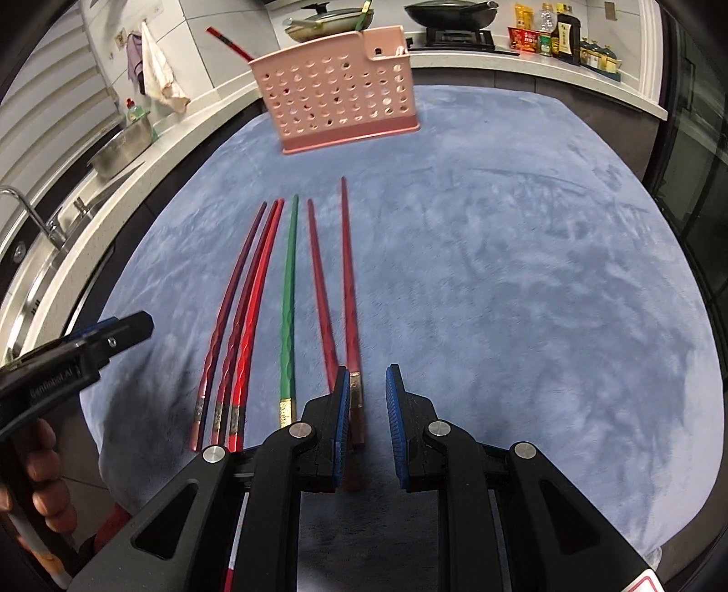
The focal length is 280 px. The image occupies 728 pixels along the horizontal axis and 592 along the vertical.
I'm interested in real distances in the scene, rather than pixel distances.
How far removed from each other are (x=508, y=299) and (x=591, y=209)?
0.485 ft

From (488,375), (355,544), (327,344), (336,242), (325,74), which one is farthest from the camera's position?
(325,74)

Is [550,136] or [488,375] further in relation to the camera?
[550,136]

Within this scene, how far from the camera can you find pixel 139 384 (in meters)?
0.183

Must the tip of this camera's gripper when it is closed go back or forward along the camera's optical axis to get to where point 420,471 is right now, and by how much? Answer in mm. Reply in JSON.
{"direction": "back", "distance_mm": 63}

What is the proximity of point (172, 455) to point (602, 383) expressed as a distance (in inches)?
11.14

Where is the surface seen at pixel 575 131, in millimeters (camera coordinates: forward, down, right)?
(270, -260, 312)

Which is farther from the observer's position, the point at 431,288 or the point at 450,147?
the point at 450,147

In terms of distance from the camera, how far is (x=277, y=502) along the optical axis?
0.050m

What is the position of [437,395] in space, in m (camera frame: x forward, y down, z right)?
(0.139, 0.047, 0.037)

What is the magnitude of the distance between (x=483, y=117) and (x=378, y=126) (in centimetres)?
15.8

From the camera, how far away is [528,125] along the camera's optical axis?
0.934 ft

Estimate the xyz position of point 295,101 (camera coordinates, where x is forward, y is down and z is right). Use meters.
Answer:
(0.266, -0.245, -0.084)

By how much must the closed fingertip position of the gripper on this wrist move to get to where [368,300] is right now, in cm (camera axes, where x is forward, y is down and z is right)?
(5.1, -4.0, 0.0)

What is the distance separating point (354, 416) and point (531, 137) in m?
0.369

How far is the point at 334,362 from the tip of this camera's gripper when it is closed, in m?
0.035

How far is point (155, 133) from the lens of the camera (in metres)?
0.684

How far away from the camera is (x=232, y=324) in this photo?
19.6 centimetres

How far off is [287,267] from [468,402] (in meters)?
0.156

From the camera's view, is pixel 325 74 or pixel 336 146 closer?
pixel 325 74

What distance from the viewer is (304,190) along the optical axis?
0.269 meters

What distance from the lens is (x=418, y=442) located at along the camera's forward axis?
76 mm

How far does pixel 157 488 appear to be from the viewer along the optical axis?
12.9 cm

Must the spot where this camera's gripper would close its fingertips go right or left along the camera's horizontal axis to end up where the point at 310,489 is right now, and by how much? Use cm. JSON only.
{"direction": "left", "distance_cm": 1.7}

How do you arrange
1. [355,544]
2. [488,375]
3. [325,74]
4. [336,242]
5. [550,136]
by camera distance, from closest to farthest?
[355,544] < [488,375] < [336,242] < [325,74] < [550,136]

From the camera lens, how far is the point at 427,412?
0.090 metres

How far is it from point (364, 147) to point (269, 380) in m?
0.277
